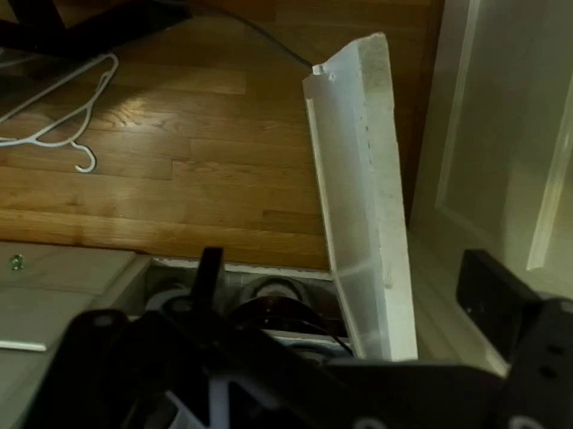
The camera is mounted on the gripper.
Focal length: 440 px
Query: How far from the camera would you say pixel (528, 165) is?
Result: Maybe 69.6 centimetres.
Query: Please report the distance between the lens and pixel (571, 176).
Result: The camera is 60.7 centimetres from pixel (571, 176).
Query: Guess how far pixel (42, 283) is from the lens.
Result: 89.9 centimetres.
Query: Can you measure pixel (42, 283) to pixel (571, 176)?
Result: About 96.1 centimetres, straight-line.
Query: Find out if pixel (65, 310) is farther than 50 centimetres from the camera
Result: yes
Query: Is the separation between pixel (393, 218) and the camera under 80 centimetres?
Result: yes
